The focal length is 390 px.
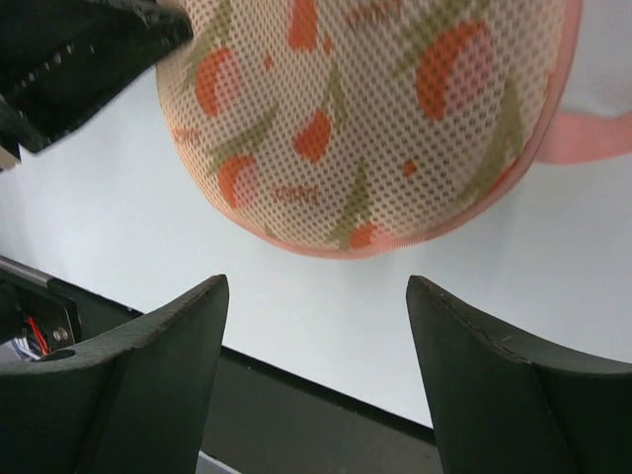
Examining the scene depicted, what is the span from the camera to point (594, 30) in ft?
0.442

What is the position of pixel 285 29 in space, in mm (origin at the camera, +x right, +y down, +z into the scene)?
(-13, -76, 139)

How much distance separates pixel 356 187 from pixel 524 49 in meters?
0.068

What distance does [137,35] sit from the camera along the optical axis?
159 millimetres

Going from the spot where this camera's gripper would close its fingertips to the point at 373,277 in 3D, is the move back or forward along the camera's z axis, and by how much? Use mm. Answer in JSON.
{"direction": "forward", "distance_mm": 61}

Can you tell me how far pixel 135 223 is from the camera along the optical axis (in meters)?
0.294

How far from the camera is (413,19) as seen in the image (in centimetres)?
12.0

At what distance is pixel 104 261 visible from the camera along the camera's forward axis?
33.1 cm

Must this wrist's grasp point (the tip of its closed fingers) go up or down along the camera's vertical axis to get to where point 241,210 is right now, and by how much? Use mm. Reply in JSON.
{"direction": "up", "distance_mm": 30}

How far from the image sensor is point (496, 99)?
12.0 cm

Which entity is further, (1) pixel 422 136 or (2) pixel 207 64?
(2) pixel 207 64

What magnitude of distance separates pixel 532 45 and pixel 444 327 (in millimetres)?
88

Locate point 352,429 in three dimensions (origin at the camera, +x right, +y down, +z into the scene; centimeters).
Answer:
(2.1, 12.3, 25.1)

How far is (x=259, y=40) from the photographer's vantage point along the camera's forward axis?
147 millimetres

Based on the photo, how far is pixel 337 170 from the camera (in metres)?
0.147

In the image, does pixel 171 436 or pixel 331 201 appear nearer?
pixel 171 436

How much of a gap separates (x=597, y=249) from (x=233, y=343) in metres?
0.230

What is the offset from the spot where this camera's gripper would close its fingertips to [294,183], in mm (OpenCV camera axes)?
(-9, -40, 8)

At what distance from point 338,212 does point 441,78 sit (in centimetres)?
6.0

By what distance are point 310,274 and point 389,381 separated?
0.259ft

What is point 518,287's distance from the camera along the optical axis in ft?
0.575

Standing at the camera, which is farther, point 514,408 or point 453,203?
point 453,203

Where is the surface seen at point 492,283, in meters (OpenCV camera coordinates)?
(0.081, 0.021, 0.181)

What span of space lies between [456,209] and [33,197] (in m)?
0.383

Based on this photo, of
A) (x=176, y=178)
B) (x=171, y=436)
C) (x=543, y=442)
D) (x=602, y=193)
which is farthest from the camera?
(x=176, y=178)

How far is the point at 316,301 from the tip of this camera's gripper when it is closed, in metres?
0.087

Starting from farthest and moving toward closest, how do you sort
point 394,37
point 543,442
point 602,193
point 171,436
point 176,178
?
point 176,178 → point 602,193 → point 394,37 → point 171,436 → point 543,442
